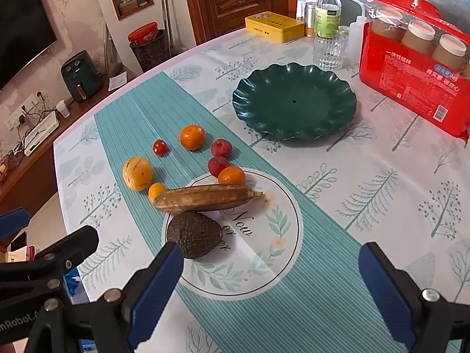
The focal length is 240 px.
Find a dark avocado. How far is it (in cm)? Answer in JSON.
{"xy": [194, 234], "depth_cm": 27.2}
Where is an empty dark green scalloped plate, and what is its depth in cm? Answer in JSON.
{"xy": [294, 101], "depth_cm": 47.1}
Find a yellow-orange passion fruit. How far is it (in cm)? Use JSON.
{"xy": [138, 174], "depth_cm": 34.0}
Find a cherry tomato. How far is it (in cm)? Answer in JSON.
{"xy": [159, 146], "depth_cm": 40.0}
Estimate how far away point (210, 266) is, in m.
0.302
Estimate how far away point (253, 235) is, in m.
0.326
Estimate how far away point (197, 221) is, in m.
0.284
